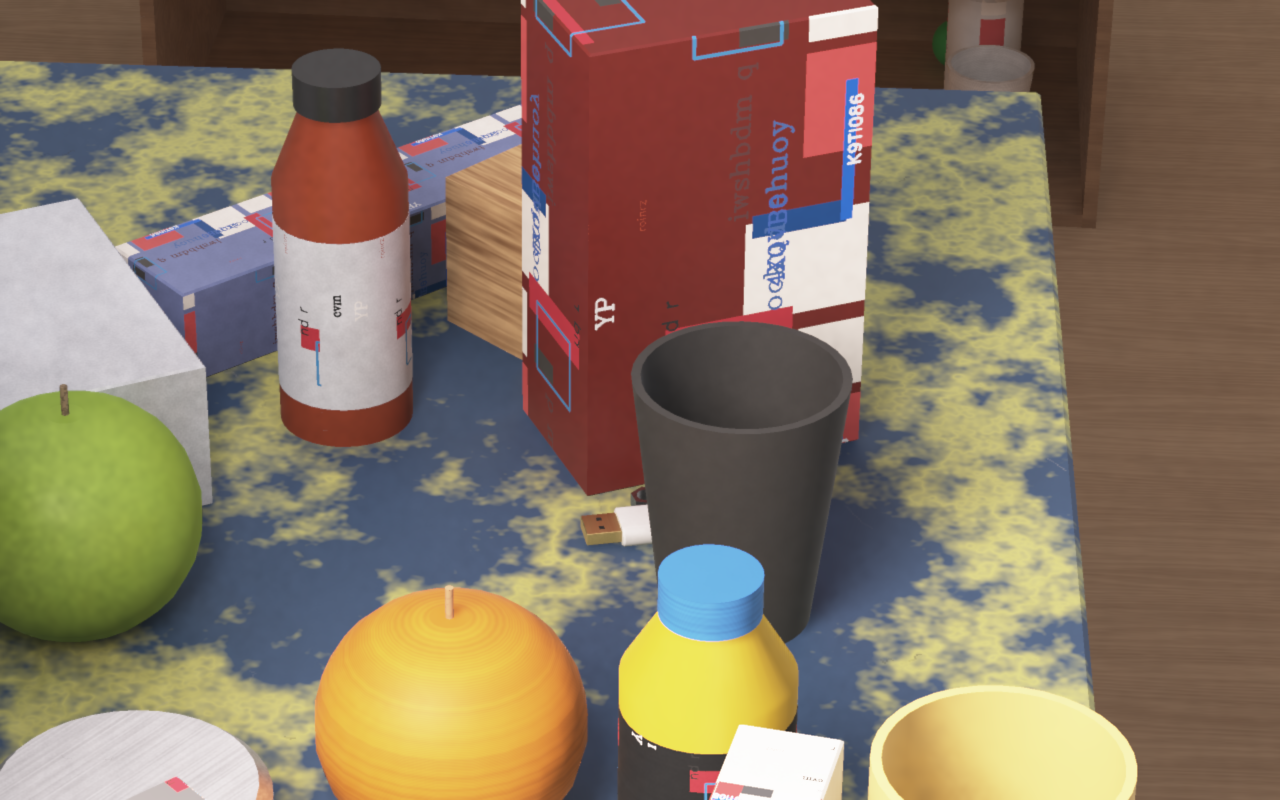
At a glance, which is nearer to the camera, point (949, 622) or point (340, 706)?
point (340, 706)

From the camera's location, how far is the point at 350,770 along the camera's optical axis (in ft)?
3.80

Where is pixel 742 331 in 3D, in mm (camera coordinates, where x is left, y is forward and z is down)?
(-33, 1287, -22)

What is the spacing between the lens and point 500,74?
335.3 centimetres

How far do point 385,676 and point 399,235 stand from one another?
248 millimetres

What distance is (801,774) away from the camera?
3.577 ft

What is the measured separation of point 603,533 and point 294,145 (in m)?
0.17

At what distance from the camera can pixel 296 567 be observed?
132.4 centimetres

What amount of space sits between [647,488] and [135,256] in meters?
0.26

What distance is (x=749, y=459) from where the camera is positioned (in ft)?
4.05

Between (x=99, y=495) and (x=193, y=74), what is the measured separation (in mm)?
430

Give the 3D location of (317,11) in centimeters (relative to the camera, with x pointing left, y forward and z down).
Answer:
(27.9, 344.7, -33.6)

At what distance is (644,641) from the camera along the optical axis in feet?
3.72

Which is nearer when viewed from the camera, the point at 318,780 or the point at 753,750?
the point at 753,750

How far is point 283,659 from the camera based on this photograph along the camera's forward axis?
1.28 meters

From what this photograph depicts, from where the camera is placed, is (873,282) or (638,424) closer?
(638,424)

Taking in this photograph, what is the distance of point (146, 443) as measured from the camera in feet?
4.13
